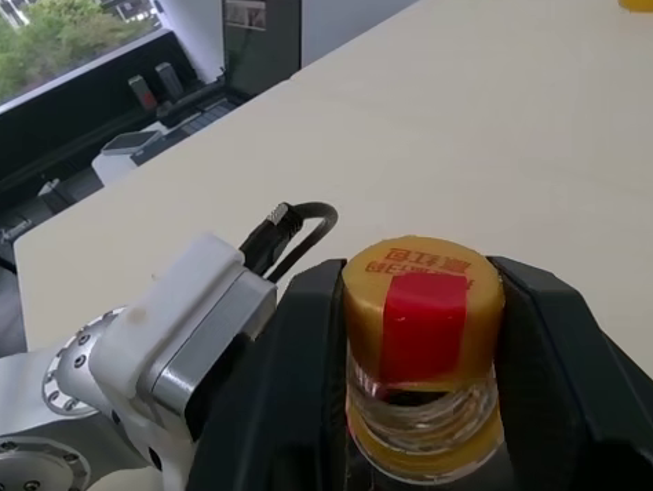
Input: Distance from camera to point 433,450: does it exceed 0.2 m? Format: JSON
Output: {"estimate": false}
